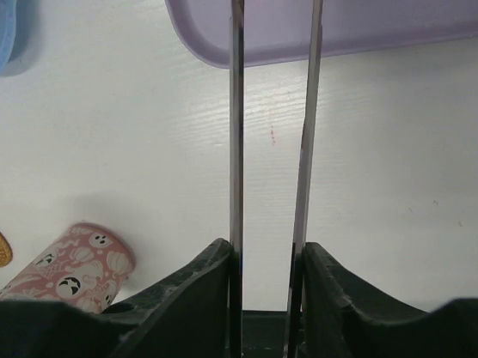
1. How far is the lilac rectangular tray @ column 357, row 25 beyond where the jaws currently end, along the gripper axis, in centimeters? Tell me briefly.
12.7cm in the pointing direction.
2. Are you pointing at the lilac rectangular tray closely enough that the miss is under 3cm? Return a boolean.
false
